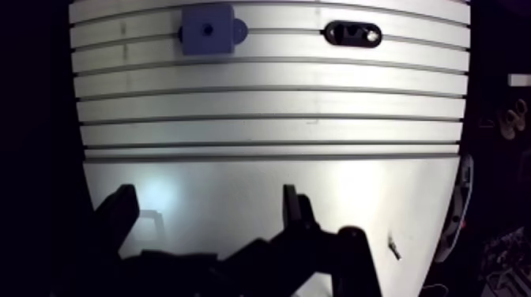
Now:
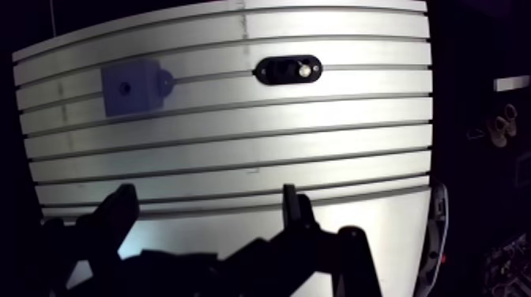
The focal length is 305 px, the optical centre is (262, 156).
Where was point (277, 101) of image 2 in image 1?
[340, 60]
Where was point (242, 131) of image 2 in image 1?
[307, 84]
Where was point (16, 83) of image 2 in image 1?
[71, 21]
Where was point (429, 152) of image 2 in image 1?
[461, 123]
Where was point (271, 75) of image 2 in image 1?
[340, 36]
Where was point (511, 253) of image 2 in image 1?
[508, 243]
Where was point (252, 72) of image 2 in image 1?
[320, 31]
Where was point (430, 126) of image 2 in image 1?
[463, 101]
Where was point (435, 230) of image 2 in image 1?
[460, 195]
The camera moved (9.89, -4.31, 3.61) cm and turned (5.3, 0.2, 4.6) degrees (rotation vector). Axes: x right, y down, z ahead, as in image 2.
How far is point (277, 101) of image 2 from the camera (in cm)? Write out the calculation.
Same point in image 1: (340, 60)
Lens distortion: too large to triangulate
Depth ≈ 48.2 cm
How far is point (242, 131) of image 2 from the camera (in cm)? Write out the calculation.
Same point in image 1: (307, 84)
Lens distortion: small
With the camera's turn undone = (307, 84) rotated by (-5.3, -0.2, -4.6) degrees = (300, 110)
Shift in x = 300 − 242 = 58 px
Pixels from centre = 300 − 262 = 38 px
Depth = (focal length × move right − pixels from centre × move ahead) / shift = (305 × 9.89 − 38 × 3.61) / 58 = (3016.45 − 137.18) / 58 = 2879.27 / 58 = 49.6 cm
